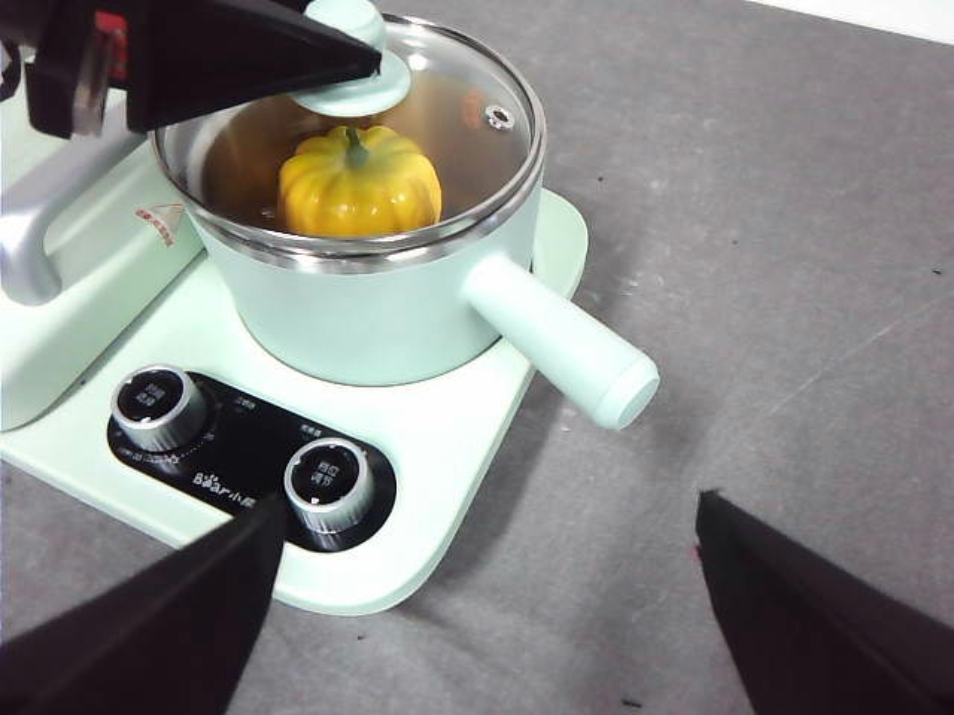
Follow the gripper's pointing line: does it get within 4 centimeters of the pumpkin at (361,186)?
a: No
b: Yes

a

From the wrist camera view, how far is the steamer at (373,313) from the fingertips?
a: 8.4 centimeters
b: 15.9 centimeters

b

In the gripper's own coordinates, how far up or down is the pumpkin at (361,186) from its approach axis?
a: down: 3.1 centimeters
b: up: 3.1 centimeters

b

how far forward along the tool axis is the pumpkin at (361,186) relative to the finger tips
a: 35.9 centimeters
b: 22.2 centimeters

b

